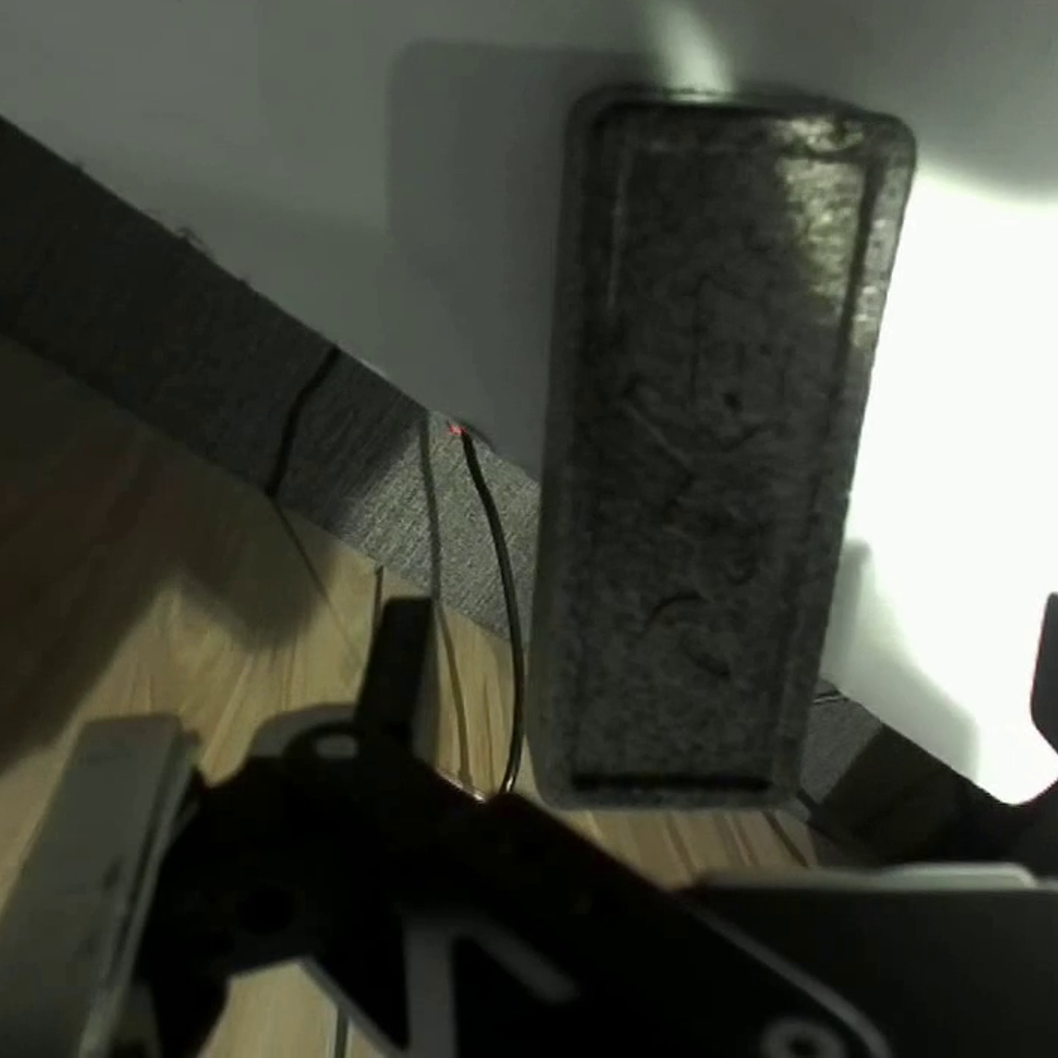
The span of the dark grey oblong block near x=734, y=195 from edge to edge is 4.9 centimetres.
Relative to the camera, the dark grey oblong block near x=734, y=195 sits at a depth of 16.0 centimetres.
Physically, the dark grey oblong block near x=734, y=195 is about 12.0 centimetres in length.
